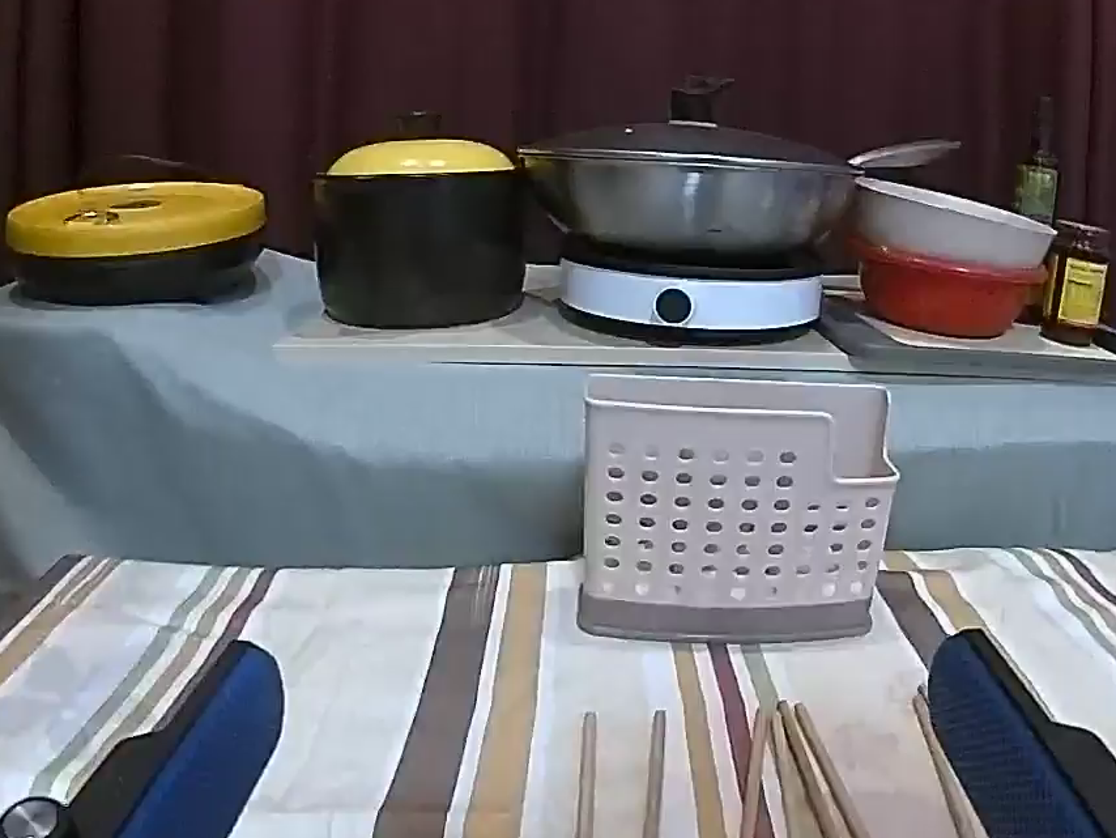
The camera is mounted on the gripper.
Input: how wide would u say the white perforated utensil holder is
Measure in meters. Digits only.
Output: 0.180
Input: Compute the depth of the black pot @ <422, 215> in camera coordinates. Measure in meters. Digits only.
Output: 0.685
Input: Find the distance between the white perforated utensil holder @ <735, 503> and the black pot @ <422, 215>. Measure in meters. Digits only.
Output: 0.408
